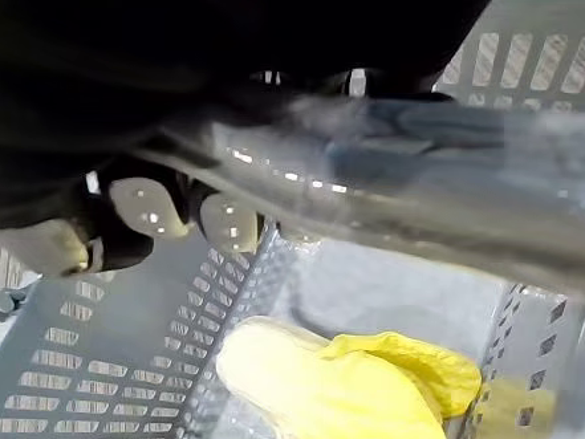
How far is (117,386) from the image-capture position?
0.258 meters

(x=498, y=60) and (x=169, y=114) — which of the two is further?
(x=498, y=60)

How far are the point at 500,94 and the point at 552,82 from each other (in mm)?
25

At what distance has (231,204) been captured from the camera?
83 millimetres

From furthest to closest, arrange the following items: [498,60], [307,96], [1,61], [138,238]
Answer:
1. [498,60]
2. [138,238]
3. [307,96]
4. [1,61]

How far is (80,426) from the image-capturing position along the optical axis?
0.243 metres

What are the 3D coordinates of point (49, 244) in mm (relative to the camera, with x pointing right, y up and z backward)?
(-53, -5, -82)

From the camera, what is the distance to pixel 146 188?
0.080 metres

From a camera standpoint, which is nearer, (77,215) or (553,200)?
(553,200)

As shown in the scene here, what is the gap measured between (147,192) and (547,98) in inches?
9.42

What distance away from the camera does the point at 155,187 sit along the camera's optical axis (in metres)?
0.080

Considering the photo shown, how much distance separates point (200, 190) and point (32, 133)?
0.035 m

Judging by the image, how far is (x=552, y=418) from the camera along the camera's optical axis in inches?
4.32

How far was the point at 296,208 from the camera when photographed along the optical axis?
2.49 inches

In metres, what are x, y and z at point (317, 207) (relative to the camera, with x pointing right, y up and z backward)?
(0.004, 0.002, -0.061)

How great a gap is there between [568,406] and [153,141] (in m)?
0.120

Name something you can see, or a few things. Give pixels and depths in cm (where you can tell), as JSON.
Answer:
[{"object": "glossy bar handle", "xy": [462, 175], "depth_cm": 5.4}, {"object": "yellow leafy cabbage", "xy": [357, 427]}]

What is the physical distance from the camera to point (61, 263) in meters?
0.087
